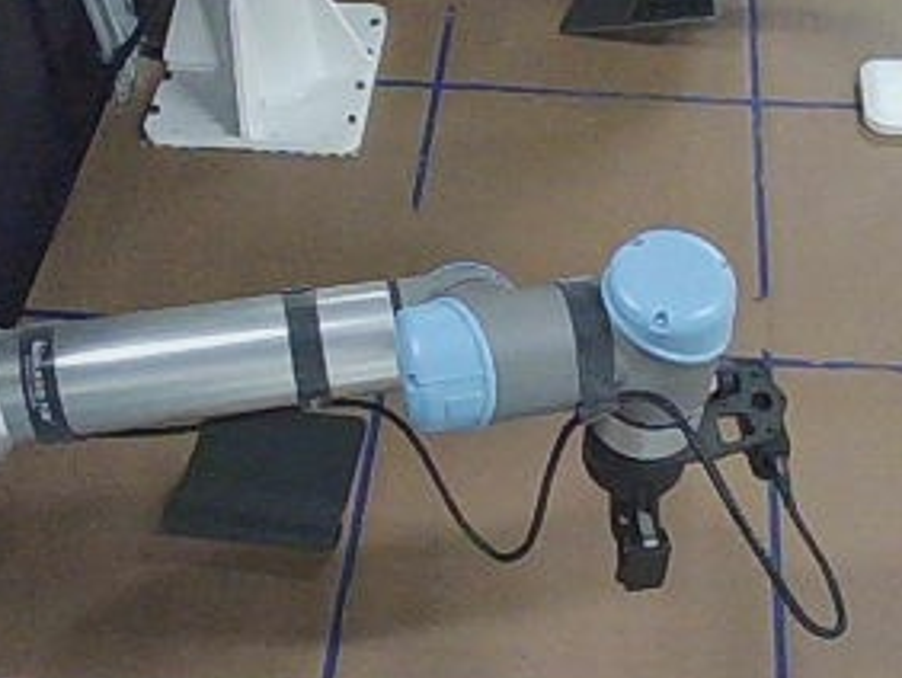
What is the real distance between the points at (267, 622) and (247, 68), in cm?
67.4
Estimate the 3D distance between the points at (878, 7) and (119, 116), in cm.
98.8
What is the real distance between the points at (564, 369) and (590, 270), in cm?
66.1
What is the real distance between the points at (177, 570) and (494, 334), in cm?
58.5
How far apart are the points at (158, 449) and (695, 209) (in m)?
0.646
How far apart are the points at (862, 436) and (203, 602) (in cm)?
65.8
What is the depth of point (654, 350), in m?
0.659
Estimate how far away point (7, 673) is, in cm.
104.1
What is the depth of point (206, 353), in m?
0.747
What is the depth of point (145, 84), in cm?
145.9
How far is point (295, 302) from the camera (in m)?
0.768
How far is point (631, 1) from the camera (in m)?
1.529
